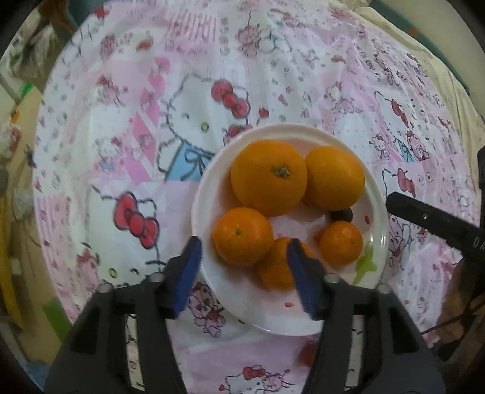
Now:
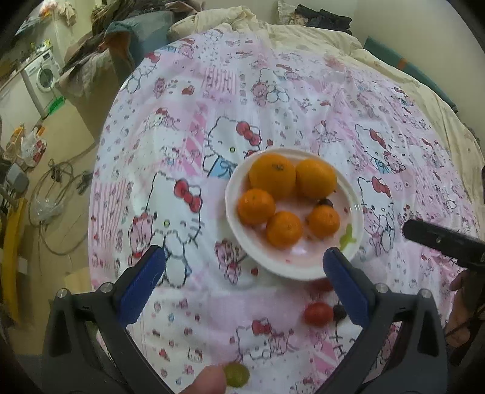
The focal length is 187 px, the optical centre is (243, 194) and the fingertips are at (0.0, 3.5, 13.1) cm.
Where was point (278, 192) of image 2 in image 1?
[280, 209]
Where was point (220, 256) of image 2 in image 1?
[194, 307]
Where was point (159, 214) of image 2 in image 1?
[101, 258]
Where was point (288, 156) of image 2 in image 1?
[294, 139]
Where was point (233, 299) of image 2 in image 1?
[218, 352]
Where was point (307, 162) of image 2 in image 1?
[323, 155]
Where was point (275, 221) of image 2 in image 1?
[272, 259]
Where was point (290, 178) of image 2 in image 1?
[301, 186]
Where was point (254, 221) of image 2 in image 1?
[240, 263]
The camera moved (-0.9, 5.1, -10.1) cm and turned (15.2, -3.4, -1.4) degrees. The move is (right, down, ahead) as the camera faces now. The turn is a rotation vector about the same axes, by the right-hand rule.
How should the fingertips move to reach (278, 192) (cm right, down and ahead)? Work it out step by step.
Match in image 1: (280, 209)
Lens distortion: small
Corrected for the turn = (280, 209) rotated by (-15.2, 3.4, 1.4) degrees = (293, 263)
Shift in y = 263 - 192 = 71 px
Pixels from centre = 263 - 194 = 69 px
Depth = (focal length * move down - pixels from centre * move ahead) / shift = (187 * 5.1 - 69 * (-10.1)) / 71 = (953.7 - (-696.9)) / 71 = 1650.6 / 71 = 23.2 cm
Right of the camera = (x - centre x) * depth / focal length = (278 - 243) * 23.2 / 187 = 4.3 cm
Down from the camera = (y - centre y) * depth / focal length = (192 - 194) * 23.2 / 187 = -0.2 cm
From the fingertips = (right, down, depth) - fingertips = (4.3, -0.2, 23.2) - (0.0, 3.5, 13.1) = (4.3, -3.7, 10.1) cm
Between the fingers? no
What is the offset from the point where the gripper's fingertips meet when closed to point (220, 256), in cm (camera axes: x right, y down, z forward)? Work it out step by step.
Match in image 1: (194, 307)
Lens distortion: too large to triangulate
Estimated depth ~ 20.3 cm
Right of the camera ~ -2.6 cm
Down from the camera ~ 7.0 cm
From the fingertips = (right, down, depth) - fingertips = (-2.6, 7.0, 20.3) - (0.0, 3.5, 13.1) = (-2.6, 3.5, 7.2) cm
Between the fingers? no
